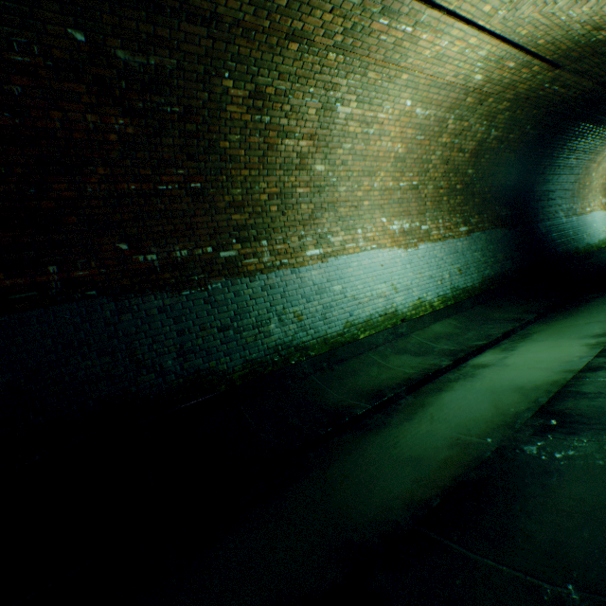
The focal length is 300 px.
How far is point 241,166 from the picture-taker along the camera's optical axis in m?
4.66

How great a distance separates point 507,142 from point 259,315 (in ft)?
27.6

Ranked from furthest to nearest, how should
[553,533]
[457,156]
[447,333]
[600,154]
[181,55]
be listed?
[600,154] > [457,156] > [447,333] > [181,55] > [553,533]

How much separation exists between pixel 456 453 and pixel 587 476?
970mm

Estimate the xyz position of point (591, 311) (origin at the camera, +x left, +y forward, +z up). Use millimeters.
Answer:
(-5750, 6043, -161)

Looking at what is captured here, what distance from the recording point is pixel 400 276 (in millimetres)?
6684

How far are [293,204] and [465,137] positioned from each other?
4.92 meters

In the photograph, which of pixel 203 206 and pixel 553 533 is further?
pixel 203 206

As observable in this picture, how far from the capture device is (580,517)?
4.85ft

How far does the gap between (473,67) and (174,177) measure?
528 centimetres

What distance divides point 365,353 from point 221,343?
2617 millimetres

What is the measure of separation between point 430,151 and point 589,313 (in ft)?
15.1

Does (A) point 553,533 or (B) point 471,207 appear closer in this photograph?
(A) point 553,533

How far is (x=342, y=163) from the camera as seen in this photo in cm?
566

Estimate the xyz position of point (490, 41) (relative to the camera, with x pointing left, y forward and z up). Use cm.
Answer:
(-286, 463, 400)

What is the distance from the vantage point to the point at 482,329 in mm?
6309

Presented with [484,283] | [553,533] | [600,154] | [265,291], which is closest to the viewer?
[553,533]

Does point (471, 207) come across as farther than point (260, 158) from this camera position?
Yes

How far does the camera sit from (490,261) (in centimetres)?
866

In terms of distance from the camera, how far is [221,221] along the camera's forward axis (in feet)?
15.4

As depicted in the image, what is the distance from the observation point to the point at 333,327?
18.3ft

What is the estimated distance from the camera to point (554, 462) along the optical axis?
6.44ft

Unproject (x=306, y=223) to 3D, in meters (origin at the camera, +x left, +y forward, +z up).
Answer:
(-0.06, 5.53, 1.44)
